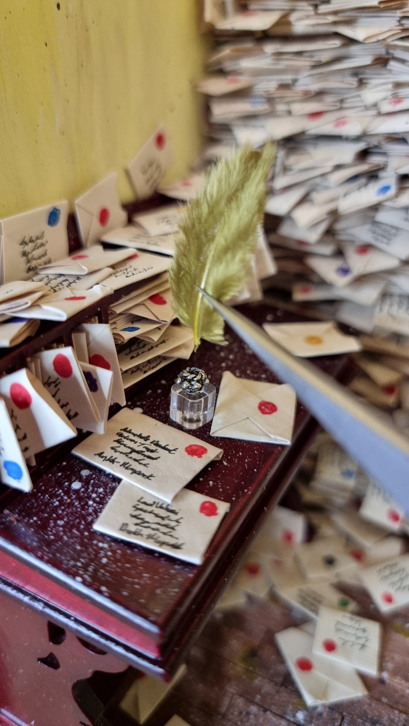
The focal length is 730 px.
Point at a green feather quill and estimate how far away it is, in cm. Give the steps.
Position in the image: (218, 239)
Edge pixels: (195, 348), (249, 148)
Span in pixels = √((249 − 195)² + (348 − 148)²) = 207 px
Real span ≈ 2.7 cm
Depth = focal length × real span ÷ span in pixels = 730 × 2.7 ÷ 207 = 9.5 cm
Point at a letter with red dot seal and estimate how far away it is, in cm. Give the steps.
Position in the image: (163, 520)
Edge pixels: (101, 513), (217, 527)
Span in pixels = √((217 − 101)² + (527 − 513)²) = 117 px
Real span ≈ 1.3 cm
Depth = focal length × real span ÷ span in pixels = 730 × 1.3 ÷ 117 = 8.1 cm
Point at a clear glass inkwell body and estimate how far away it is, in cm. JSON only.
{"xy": [191, 398], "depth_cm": 9.6}
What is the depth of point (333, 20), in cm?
11.7
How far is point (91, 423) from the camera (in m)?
0.09
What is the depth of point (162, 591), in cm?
7.6
